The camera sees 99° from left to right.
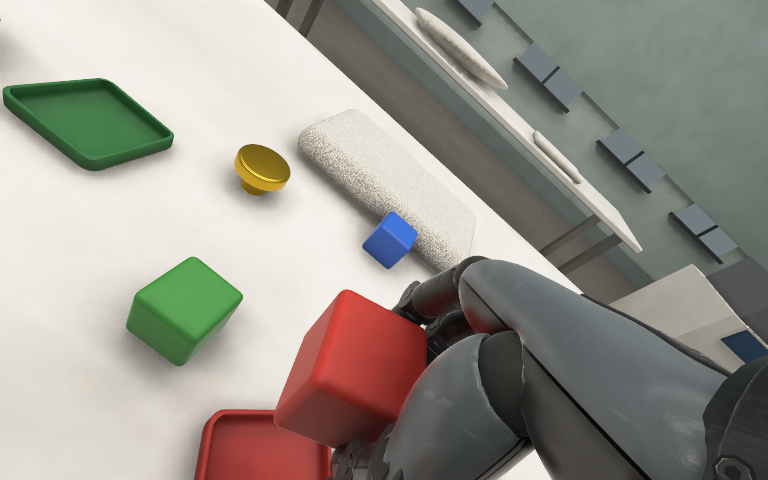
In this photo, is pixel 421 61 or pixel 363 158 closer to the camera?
pixel 363 158

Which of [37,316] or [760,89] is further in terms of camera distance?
[760,89]

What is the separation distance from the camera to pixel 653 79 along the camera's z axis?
398.6 cm

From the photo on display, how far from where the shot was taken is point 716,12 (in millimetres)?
3556

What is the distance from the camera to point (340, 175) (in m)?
0.466

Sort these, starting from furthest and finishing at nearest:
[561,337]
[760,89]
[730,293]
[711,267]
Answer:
[711,267] > [760,89] > [730,293] > [561,337]

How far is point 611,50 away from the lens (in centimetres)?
397.7

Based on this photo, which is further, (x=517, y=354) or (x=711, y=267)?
(x=711, y=267)

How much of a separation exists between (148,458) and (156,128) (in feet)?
0.992

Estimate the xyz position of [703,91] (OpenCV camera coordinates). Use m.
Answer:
(3.760, -1.747, 3.898)

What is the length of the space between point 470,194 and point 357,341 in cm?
73.1

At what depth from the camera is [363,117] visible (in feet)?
1.900

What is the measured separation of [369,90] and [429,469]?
3.674 meters

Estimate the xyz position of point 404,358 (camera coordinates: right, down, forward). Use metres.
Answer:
(0.009, 0.051, 0.144)

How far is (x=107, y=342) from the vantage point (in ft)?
0.734

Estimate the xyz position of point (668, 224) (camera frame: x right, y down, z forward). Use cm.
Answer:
(410.1, -22.3, 477.4)

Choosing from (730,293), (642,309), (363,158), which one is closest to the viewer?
(363,158)

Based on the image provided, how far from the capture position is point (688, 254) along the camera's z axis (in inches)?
192.35

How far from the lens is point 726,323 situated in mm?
2022

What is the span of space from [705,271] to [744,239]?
649 mm

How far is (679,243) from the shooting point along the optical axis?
4851mm

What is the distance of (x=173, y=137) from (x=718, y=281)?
10.604 feet

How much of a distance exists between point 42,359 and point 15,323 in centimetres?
2.9
